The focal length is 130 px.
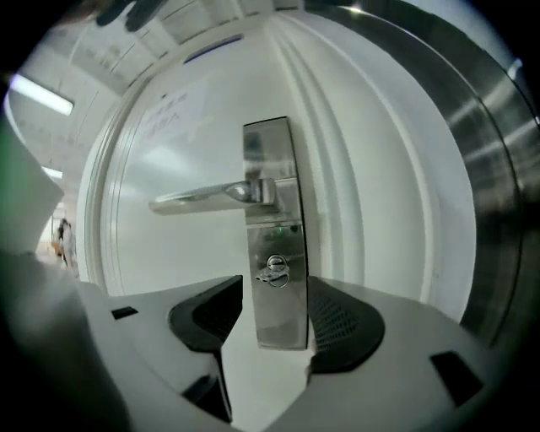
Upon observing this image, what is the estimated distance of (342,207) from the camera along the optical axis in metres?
0.11

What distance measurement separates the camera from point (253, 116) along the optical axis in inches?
6.79

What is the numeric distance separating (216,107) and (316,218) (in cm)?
27.1

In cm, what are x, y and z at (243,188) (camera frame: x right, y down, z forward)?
(-2.1, -2.0, 9.1)

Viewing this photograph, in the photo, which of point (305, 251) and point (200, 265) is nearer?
point (305, 251)

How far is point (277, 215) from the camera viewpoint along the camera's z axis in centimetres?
13.7

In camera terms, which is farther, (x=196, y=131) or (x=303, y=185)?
(x=196, y=131)

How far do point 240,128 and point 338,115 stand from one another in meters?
0.14

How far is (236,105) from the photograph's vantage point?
182mm

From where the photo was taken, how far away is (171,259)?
177 mm

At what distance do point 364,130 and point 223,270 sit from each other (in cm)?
23.9

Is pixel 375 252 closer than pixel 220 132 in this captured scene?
Yes

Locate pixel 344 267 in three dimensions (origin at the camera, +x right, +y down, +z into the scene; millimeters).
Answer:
(68, 48, 105)

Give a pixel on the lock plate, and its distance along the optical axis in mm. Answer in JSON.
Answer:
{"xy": [278, 317], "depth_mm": 133}

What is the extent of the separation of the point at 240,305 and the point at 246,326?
10.4 cm

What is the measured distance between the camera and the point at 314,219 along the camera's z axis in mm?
143

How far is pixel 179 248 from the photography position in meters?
0.18

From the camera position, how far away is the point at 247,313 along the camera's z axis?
14.7 cm
